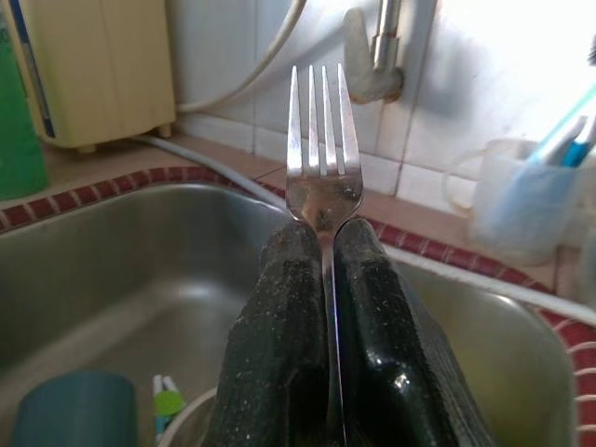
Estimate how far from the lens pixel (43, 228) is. 32.3 cm
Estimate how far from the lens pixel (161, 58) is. 45.3 cm
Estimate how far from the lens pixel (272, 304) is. 6.2 cm
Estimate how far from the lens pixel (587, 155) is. 23.6 cm
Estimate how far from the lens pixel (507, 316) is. 25.7 cm
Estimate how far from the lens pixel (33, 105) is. 36.9 cm
